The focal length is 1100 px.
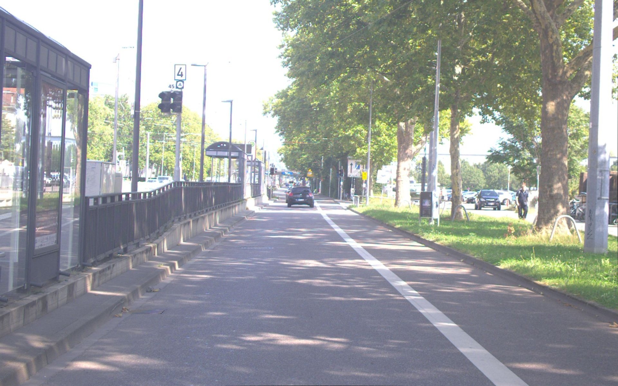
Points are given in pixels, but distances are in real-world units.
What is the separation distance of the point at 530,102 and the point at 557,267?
31.7 m

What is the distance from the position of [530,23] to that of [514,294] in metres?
20.7

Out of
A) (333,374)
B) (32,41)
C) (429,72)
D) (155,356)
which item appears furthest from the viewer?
(429,72)

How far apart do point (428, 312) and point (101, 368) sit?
5.01 metres

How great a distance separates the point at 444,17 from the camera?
1287 inches

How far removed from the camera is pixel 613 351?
32.4 feet

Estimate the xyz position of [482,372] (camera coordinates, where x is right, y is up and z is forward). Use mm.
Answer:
(1389, -1433, 8696)

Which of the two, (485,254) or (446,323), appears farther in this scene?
(485,254)

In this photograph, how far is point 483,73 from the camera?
4428 centimetres

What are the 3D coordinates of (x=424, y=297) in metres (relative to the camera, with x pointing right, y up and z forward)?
(1.52, -1.39, 14.27)

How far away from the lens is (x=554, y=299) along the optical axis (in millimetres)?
14238

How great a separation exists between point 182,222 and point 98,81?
33.7ft

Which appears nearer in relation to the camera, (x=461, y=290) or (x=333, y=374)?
(x=333, y=374)

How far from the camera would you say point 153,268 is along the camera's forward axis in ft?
54.9

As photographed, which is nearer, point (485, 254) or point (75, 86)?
point (75, 86)

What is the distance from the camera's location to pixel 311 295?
14.4 m

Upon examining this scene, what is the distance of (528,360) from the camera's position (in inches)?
365

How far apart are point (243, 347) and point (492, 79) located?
106 feet

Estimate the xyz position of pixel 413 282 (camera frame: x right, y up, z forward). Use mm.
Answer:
(1577, -1372, 16367)

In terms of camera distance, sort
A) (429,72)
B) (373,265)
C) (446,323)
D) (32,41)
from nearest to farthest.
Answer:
(32,41), (446,323), (373,265), (429,72)

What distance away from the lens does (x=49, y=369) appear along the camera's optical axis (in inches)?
337

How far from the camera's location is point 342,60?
1826 inches

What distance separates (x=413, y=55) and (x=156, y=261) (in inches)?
926
